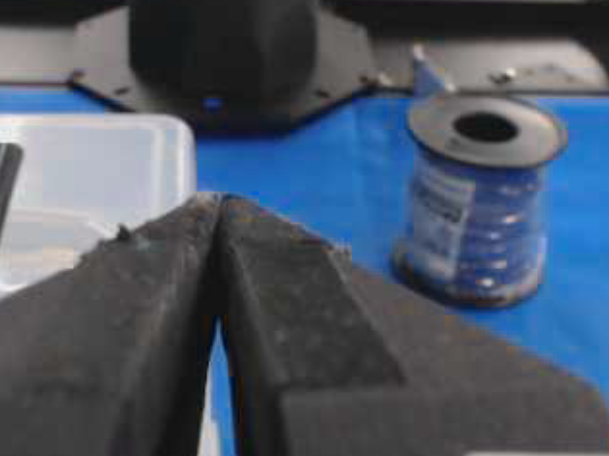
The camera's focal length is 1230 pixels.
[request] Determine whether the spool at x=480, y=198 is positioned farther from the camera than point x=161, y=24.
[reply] no
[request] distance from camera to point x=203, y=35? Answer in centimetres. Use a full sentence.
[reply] From the lens, point x=203, y=35 is about 74.8 cm away.
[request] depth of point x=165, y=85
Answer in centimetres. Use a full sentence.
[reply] The camera is separated from point x=165, y=85 by 78.0 cm.
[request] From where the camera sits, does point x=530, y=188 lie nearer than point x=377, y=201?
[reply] yes
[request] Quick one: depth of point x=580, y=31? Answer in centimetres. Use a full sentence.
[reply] The camera sees point x=580, y=31 at a depth of 92.6 cm.
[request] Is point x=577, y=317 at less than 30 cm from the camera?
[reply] yes
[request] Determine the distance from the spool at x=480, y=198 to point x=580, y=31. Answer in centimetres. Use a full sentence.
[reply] The straight-line distance between the spool at x=480, y=198 and point x=580, y=31 is 37.5 cm.
